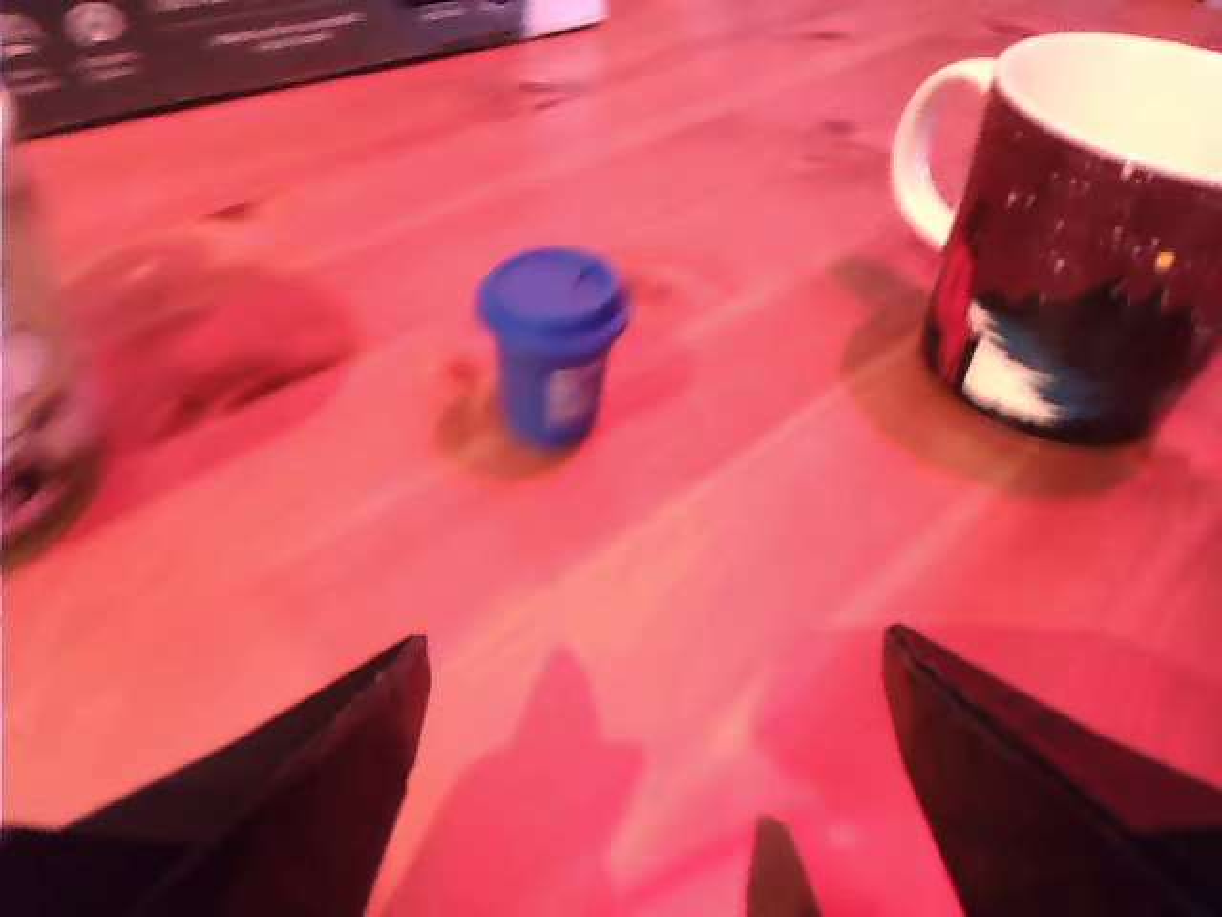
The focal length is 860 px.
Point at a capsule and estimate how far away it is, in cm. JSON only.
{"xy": [550, 348], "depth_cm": 18.7}
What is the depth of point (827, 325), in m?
0.263
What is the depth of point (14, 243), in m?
0.156
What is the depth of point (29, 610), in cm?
17.5
